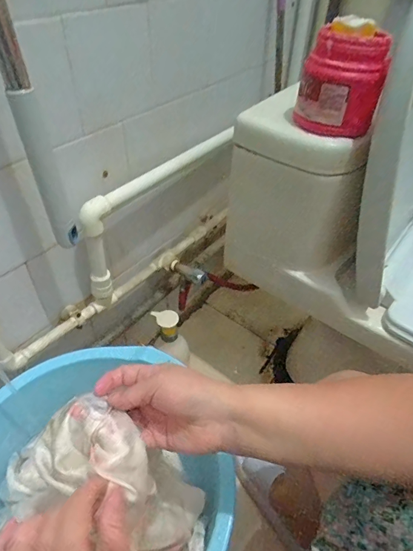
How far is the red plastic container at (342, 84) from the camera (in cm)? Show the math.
Edge pixels: (358, 17), (328, 137)
Real span ≈ 15.1 cm
Span in pixels = √((358 - 328)² + (137 - 17)²) = 124 px
Focal length ≈ 380 px
Depth = focal length · real span / span in pixels = 380 · 15.1 / 124 = 46.3 cm
